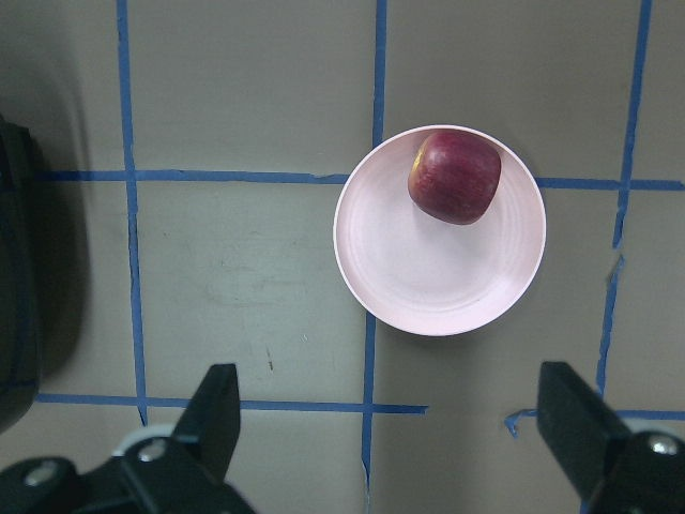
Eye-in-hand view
| pixel (354, 409) depth value (mm) | 528 |
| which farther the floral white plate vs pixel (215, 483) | not visible |
| plate position in the image | (428, 268) |
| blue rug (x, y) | can't see any blue rug |
| pixel (224, 206) observed depth (mm) | 493 |
